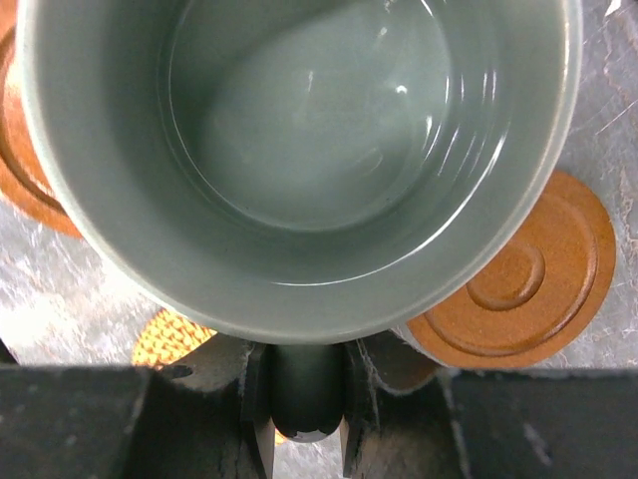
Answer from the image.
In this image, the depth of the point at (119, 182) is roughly 0.09 m.
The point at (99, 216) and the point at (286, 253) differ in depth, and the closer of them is the point at (99, 216).
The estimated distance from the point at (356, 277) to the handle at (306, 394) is 0.03 m.
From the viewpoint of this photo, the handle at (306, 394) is 0.10 m away.
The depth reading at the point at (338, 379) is 0.10 m.
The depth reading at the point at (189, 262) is 0.10 m.
